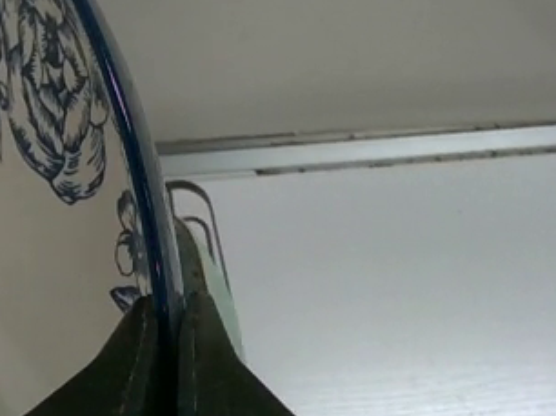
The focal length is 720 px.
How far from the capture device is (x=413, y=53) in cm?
57.9

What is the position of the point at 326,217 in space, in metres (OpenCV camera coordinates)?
(0.038, 0.008, 0.595)

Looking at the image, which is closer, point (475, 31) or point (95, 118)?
point (95, 118)

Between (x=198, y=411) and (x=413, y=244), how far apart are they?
51.0 cm

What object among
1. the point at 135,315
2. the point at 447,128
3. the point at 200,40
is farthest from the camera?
the point at 447,128

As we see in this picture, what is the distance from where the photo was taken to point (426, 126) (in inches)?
25.93

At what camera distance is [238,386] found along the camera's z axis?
0.095 m

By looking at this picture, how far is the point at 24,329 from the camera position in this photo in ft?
0.698

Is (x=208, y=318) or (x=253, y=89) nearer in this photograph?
(x=208, y=318)

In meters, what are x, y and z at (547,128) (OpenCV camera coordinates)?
(0.233, -0.069, 0.654)

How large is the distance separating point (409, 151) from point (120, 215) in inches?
19.67

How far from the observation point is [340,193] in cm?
60.7

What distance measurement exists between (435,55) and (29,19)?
452 millimetres

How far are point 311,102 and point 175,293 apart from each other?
19.71 inches

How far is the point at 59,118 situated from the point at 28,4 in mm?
31

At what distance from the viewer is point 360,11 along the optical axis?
1.753 feet

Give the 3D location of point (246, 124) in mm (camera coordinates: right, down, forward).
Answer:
(-29, -73, 636)

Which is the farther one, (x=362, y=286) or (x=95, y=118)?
(x=362, y=286)

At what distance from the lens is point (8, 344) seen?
22.2cm

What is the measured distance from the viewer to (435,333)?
21.38 inches

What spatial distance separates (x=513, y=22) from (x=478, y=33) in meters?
0.025

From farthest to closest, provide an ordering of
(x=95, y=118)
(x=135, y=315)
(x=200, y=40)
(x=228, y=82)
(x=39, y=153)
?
1. (x=228, y=82)
2. (x=200, y=40)
3. (x=39, y=153)
4. (x=95, y=118)
5. (x=135, y=315)

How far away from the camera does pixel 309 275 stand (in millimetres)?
568
